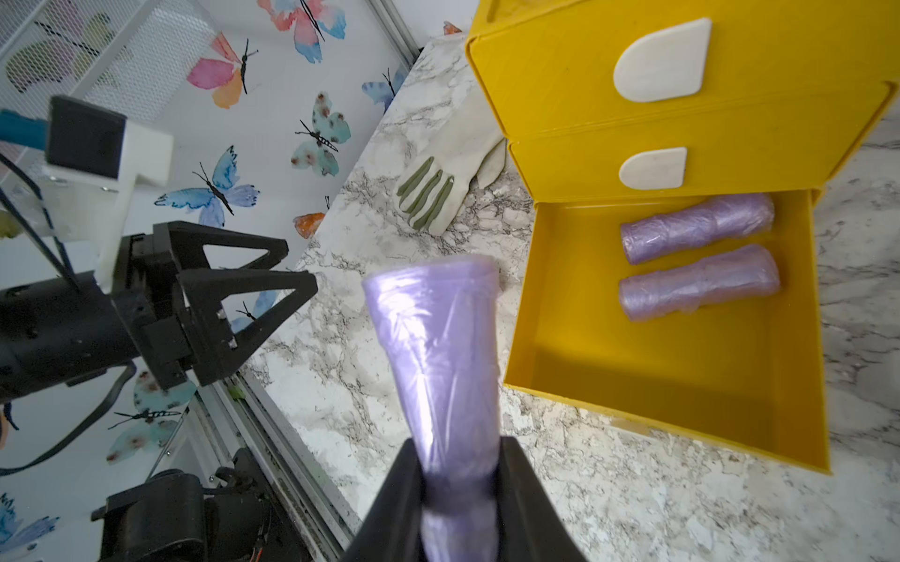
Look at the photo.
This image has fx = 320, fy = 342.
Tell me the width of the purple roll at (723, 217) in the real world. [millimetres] 32mm.
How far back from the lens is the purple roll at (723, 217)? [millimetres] 246mm.
